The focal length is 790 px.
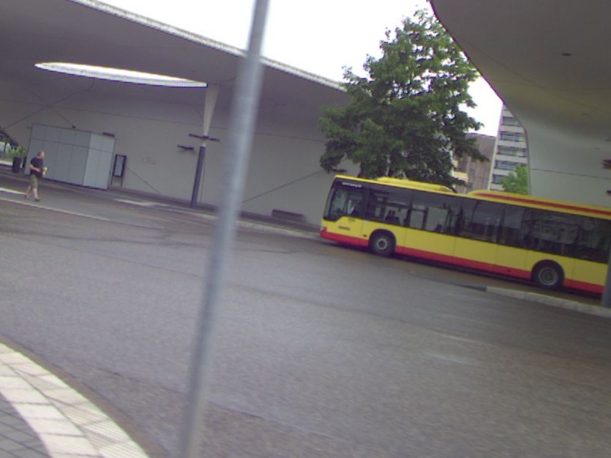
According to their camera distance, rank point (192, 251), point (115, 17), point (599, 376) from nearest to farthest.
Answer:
point (599, 376)
point (192, 251)
point (115, 17)

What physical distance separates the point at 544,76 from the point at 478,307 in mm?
12567

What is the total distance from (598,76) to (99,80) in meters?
34.5

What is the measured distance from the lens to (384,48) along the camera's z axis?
3558cm

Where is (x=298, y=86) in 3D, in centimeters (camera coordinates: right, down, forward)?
(-43, -684, 3930)

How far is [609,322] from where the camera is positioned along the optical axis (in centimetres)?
2000

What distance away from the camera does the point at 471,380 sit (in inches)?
345

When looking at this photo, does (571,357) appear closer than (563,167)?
Yes

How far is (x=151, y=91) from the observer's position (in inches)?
2004

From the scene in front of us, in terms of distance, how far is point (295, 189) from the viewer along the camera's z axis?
5029 centimetres

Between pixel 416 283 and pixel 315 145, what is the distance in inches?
1159

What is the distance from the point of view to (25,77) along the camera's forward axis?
173 ft

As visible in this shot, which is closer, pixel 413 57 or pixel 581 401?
pixel 581 401

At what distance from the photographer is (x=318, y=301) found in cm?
1339

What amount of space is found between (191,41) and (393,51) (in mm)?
8653

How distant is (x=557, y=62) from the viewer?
24590 millimetres

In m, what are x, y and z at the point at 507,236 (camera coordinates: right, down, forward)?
(7.48, 0.22, 31.80)

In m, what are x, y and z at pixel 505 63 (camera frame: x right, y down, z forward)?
(6.47, -5.31, 27.32)

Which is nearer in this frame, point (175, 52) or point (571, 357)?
point (571, 357)

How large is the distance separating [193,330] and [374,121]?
81.6 ft

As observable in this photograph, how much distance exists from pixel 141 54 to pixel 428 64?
1269cm

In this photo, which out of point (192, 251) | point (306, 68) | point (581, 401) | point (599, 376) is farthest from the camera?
point (306, 68)

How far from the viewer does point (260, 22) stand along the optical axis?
2.92m
